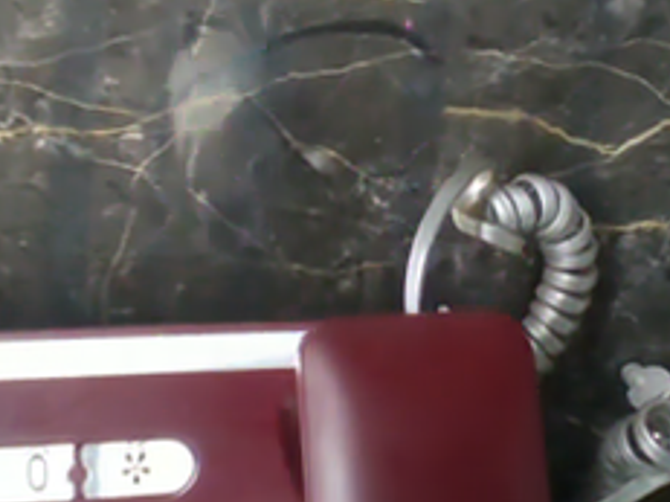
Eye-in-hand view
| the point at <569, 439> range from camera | 0.320 m. |
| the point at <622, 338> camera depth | 0.316 m. |
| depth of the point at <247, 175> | 0.304 m. |
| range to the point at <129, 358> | 0.268 m. |
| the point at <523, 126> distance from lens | 0.305 m. |
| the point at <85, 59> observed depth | 0.297 m. |
